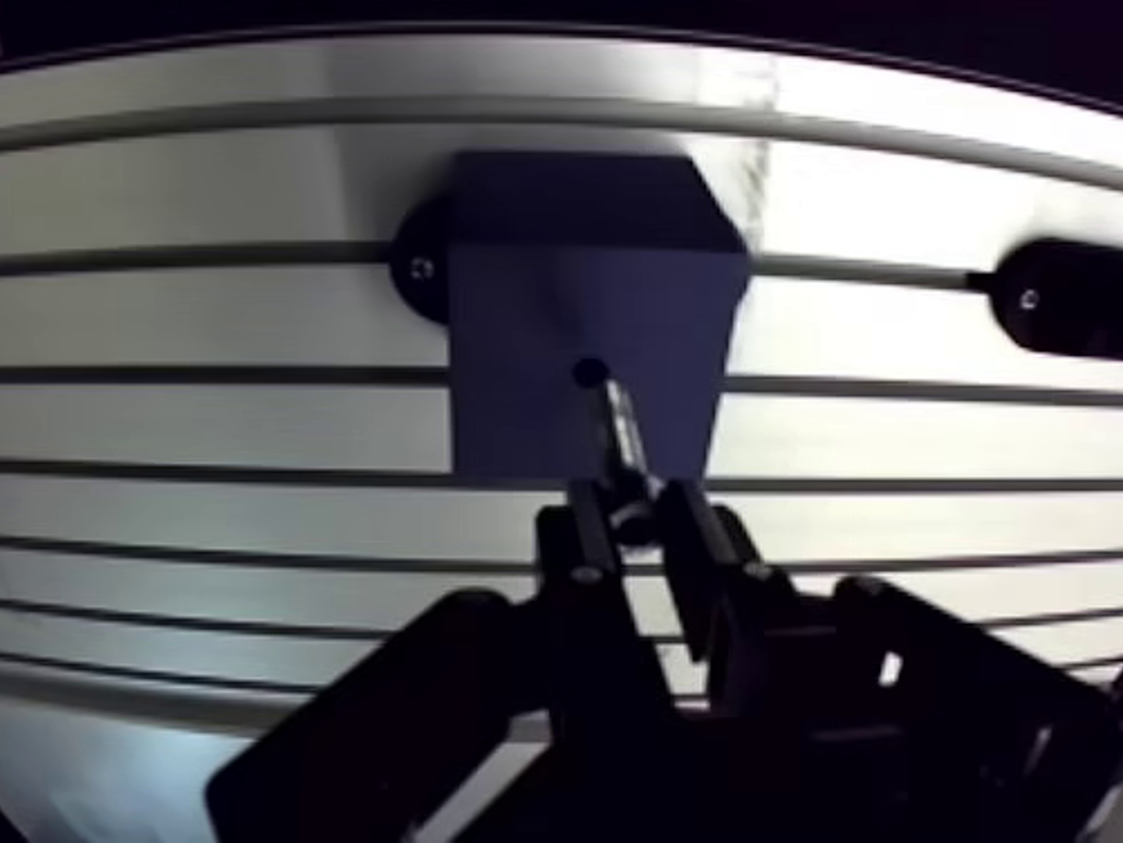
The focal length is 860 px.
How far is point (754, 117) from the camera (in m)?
0.25
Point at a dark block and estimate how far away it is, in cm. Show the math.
Pixel: (548, 245)
Opposite edges: (440, 312), (733, 321)
Size in the image = sqrt((733 - 440)**2 + (321 - 312)**2) = 293 px
Physical size ~ 7.6 cm
Depth = focal length * physical size / size in the image = 860 * 7.6 / 293 = 22.3 cm
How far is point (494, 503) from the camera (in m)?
0.35
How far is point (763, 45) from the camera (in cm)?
23.5
